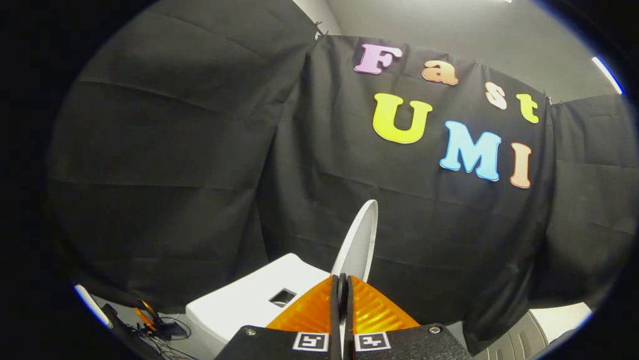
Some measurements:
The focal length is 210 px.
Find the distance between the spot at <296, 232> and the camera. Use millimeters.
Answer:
Maybe 1037 mm.
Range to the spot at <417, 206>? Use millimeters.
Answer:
About 901 mm.
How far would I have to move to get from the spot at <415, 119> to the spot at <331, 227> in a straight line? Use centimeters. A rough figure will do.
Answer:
Roughly 80 cm.
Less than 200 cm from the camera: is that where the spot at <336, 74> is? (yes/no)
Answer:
Yes
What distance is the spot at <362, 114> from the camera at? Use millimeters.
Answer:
The depth is 1054 mm.
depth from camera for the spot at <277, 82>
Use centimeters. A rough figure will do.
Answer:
Estimated at 99 cm.
